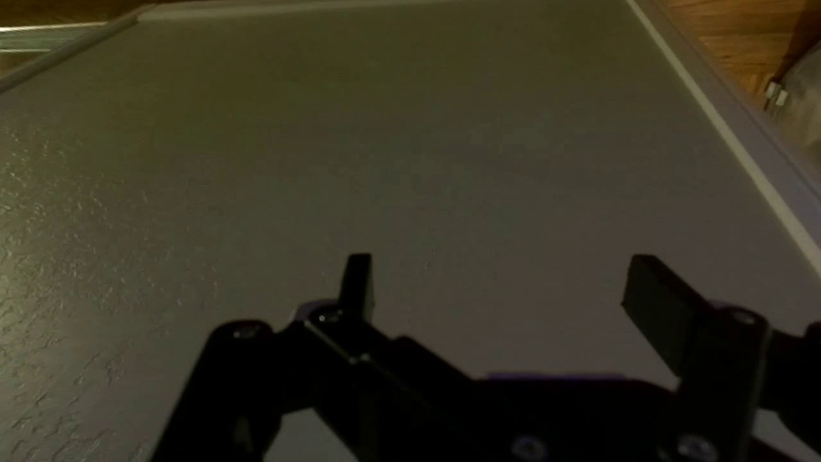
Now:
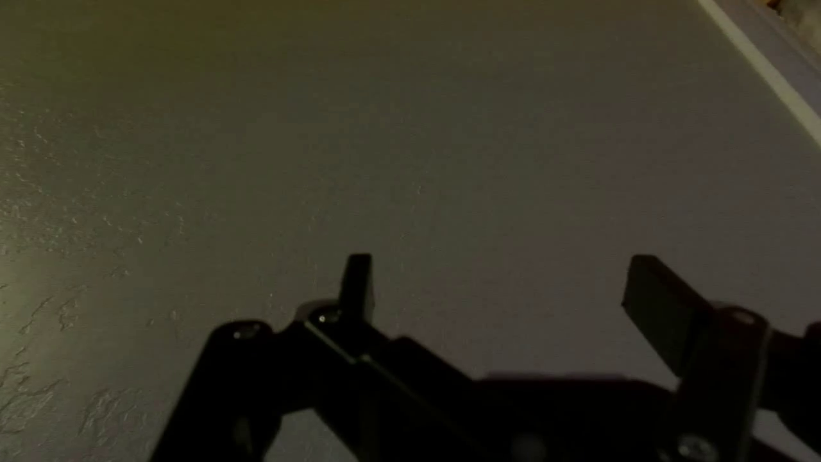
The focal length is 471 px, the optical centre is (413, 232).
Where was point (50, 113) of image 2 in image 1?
[105, 179]
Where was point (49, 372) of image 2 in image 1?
[96, 423]
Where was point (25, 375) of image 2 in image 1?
[76, 424]
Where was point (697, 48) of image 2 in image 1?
[686, 137]
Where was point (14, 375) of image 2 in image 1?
[67, 424]
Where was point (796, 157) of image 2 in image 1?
[770, 248]
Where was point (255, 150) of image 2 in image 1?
[283, 222]
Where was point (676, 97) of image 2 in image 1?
[663, 185]
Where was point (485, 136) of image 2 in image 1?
[487, 216]
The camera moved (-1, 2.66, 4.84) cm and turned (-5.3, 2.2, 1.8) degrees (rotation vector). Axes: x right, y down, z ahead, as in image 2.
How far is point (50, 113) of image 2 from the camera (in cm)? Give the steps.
In image 1: (105, 179)
Lens distortion: small
Corrected for the turn = (105, 179) rotated by (5.3, -2.2, -1.8) degrees = (72, 143)
Parallax in y = 143 - 113 = 30 px
Pixels from centre = 143 - 232 = -89 px
Depth = (focal length * move down - pixels from centre * move ahead) / parallax = (471 * 2.66 - (-89) * 4.84) / 30 = (1252.86 - (-430.76)) / 30 = 1683.62 / 30 = 56.1 cm
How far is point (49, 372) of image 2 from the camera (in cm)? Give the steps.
In image 1: (96, 423)
Lens distortion: small
Corrected for the turn = (96, 423) rotated by (5.3, -2.2, -1.8) degrees = (86, 388)
Parallax in x = 86 - 49 = 37 px
Pixels from centre = 86 - 413 = -327 px
Depth = (focal length * move right - pixels from centre * move ahead) / parallax = (471 * (-1) - (-327) * 4.84) / 37 = (-471 - (-1582.68)) / 37 = 1111.68 / 37 = 30.0 cm
